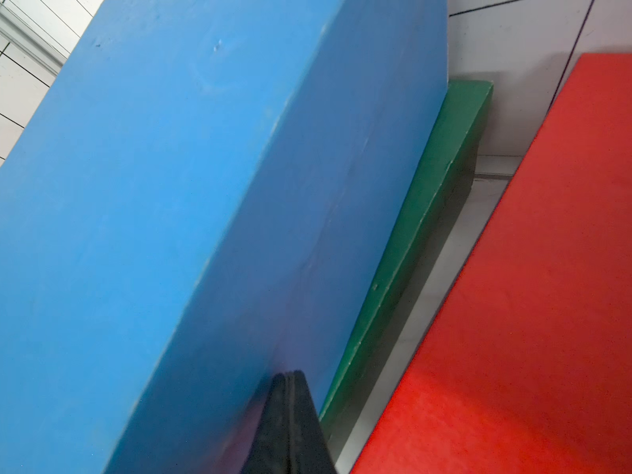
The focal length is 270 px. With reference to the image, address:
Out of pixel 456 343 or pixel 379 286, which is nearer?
pixel 456 343

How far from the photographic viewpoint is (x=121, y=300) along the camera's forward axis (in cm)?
6.4

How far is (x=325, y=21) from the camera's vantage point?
0.233 feet

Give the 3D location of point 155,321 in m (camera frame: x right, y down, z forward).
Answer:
(-0.037, 0.018, 0.058)

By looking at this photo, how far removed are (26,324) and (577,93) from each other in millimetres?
282

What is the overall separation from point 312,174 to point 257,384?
6.6 cm

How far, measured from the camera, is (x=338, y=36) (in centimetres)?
7.5

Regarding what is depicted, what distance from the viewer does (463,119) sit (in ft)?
0.59

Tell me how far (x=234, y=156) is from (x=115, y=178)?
5.1cm

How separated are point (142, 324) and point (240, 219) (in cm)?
3.3

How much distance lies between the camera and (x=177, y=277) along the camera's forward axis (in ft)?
0.20

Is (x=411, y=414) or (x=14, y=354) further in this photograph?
(x=411, y=414)

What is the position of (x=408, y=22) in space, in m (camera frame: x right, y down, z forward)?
(0.037, -0.081, 0.111)

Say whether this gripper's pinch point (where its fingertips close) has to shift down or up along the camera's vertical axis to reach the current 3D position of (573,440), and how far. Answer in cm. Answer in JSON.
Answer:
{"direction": "down", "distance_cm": 2.1}

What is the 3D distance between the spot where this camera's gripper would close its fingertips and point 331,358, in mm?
45

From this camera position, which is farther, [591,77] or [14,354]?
[591,77]

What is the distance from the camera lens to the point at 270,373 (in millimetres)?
90

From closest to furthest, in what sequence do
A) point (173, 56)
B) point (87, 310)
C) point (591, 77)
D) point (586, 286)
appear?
point (87, 310) < point (173, 56) < point (586, 286) < point (591, 77)

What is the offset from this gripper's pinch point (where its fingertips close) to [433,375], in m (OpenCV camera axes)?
(0.064, 0.012, 0.039)

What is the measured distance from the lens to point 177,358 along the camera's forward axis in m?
0.06

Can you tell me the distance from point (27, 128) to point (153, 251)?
0.16 metres

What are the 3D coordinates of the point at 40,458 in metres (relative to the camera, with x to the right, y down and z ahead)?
(-0.067, 0.050, 0.058)

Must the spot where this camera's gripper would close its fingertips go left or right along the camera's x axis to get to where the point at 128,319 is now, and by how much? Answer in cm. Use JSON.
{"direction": "left", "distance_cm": 3.7}

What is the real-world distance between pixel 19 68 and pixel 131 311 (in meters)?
0.66

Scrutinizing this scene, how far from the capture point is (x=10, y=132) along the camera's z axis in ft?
1.38

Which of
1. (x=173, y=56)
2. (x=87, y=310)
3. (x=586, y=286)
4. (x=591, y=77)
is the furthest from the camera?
(x=591, y=77)

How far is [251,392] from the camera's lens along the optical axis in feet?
0.27
